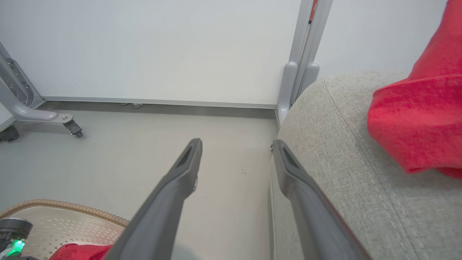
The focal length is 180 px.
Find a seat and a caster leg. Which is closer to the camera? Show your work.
Seat: at (342, 152), depth ≈ 16.5 cm
Caster leg: at (72, 126), depth ≈ 58.2 cm
Comparison: 16.5 < 58.2
Answer: seat
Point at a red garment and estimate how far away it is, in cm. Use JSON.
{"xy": [418, 118], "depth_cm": 10.7}
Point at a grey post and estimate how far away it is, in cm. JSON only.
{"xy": [300, 72], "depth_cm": 55.7}
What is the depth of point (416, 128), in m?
0.104
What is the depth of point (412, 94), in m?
0.120
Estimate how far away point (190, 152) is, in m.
0.096
